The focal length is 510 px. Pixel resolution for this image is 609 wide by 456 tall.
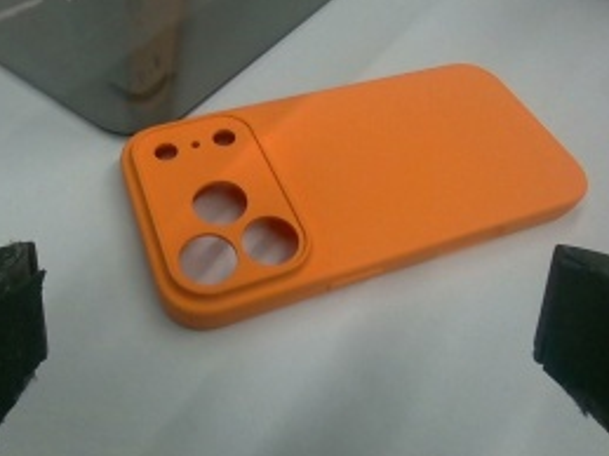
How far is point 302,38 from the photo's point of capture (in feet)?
0.775

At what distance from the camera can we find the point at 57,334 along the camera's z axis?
14.2 cm

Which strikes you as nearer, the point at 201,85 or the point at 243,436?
the point at 243,436

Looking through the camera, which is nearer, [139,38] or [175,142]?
[175,142]

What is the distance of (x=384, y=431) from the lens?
0.469ft

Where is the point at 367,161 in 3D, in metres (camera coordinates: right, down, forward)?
(0.021, -0.023, 0.181)

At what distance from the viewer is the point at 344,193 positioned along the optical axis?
171 mm

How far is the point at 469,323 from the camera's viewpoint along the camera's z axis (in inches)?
6.53

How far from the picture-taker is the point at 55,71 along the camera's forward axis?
199 millimetres

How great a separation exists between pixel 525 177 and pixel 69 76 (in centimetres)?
17.8

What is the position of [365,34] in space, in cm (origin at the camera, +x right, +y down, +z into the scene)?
(2.8, -9.1, 24.4)

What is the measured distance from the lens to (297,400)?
0.470ft

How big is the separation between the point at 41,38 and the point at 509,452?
0.231 m

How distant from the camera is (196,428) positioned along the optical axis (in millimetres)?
134

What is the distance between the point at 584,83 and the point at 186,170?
0.619ft

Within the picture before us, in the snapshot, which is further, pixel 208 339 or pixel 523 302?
pixel 523 302

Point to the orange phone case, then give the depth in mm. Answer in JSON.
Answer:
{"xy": [358, 189], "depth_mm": 173}
